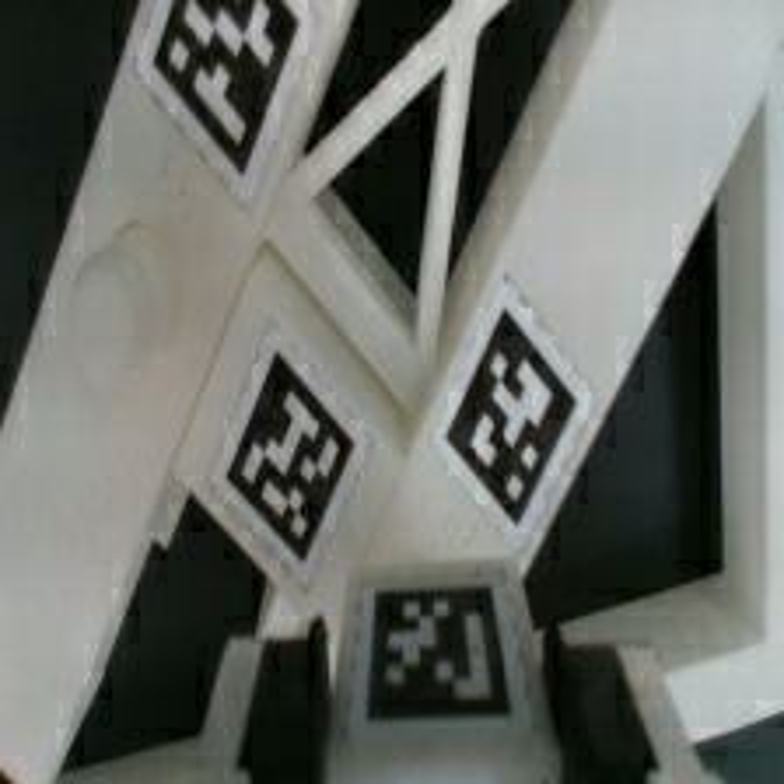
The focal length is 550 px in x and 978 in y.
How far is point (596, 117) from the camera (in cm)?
11.1
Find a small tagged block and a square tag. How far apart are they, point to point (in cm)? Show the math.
Small tagged block: at (516, 411), depth ≈ 12.0 cm
Square tag: at (292, 456), depth ≈ 12.2 cm
Gap across the image ≈ 4.9 cm
Depth gap = 12.2 − 12.0 = 0.2 cm
Straight-line distance = √(gap across the image² + depth gap²) = √(4.9² + 0.2²) = 4.9 cm
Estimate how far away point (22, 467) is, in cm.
11.9
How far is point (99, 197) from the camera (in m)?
0.111
